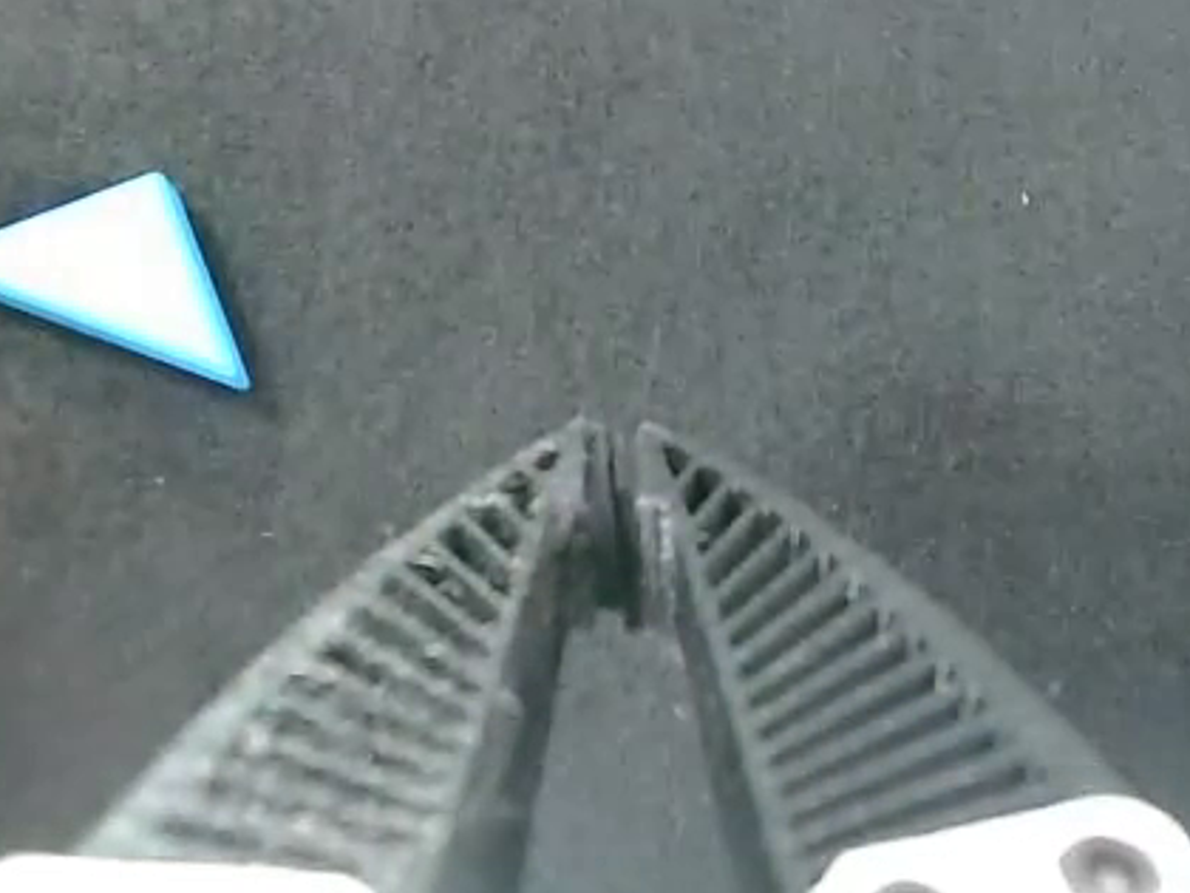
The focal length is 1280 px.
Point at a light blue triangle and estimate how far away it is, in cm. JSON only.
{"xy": [97, 279], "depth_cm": 18.1}
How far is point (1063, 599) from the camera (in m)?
0.182
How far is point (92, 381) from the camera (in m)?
0.183
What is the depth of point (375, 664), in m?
0.095
